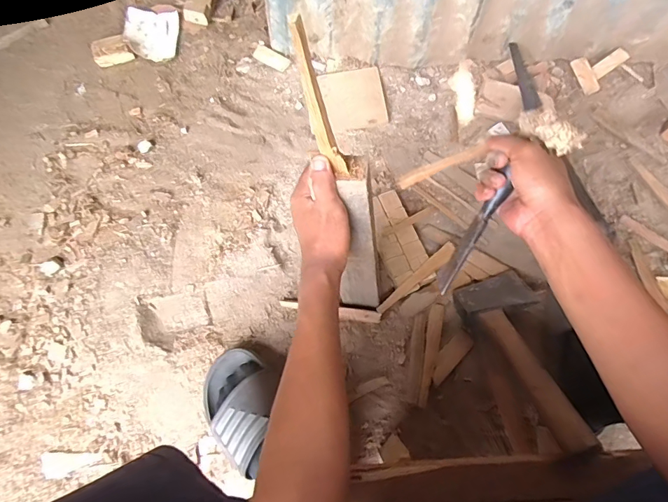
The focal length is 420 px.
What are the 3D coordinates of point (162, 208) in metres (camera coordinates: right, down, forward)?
(-0.281, -0.070, 0.687)

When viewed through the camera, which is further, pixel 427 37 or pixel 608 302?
pixel 427 37

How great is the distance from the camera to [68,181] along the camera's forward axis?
0.706 meters

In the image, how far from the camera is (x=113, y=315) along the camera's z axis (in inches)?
24.54

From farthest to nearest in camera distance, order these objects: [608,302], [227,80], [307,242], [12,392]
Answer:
[227,80] > [12,392] > [307,242] > [608,302]

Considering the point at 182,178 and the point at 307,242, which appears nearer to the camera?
the point at 307,242

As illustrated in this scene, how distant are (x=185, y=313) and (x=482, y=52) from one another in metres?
0.689

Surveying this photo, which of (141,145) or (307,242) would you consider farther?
(141,145)

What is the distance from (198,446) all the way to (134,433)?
97 millimetres

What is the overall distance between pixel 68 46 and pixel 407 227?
28.24 inches

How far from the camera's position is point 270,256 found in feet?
2.165

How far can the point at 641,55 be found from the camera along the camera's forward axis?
0.781 meters

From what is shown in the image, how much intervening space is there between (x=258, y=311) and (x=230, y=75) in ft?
1.499

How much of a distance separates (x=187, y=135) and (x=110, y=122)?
0.142 m

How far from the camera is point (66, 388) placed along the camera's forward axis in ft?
2.005

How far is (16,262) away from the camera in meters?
0.654

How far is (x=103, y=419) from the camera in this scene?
601 millimetres

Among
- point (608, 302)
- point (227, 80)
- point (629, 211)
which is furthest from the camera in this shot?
point (227, 80)

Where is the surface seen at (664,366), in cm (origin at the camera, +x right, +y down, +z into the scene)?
(23.5, 8.2, 29.8)

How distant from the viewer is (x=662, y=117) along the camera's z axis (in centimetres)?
74.8

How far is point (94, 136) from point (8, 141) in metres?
0.137

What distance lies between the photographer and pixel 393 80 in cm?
77.0

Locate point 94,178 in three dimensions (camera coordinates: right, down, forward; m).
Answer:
(-0.404, -0.122, 0.707)
